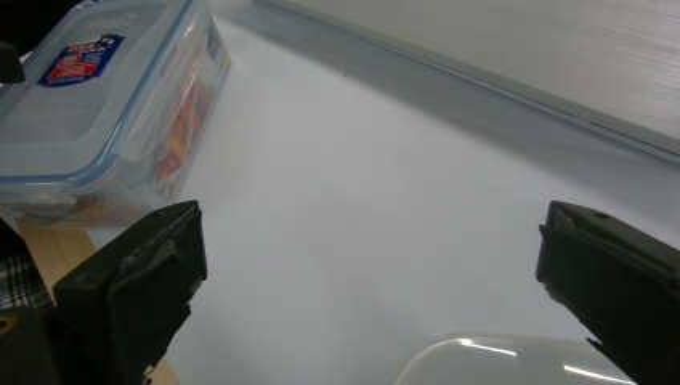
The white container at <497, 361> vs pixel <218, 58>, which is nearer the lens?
white container at <497, 361>
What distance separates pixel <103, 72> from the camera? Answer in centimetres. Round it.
22
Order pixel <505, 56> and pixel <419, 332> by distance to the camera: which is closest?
pixel <419, 332>
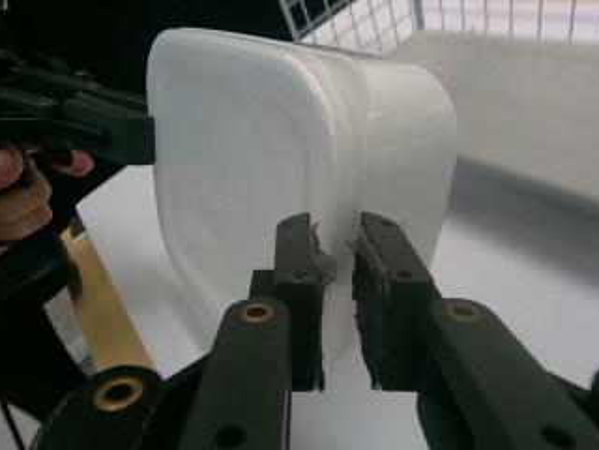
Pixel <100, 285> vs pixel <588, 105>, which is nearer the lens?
pixel <588, 105>
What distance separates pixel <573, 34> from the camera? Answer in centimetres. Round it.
36
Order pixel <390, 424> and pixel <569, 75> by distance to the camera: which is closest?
pixel <390, 424>
